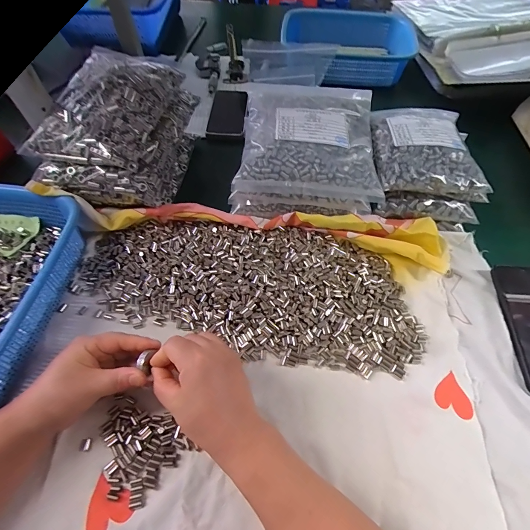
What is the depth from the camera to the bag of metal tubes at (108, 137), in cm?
44.4
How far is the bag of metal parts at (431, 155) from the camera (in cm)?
44.3
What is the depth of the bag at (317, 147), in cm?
44.7
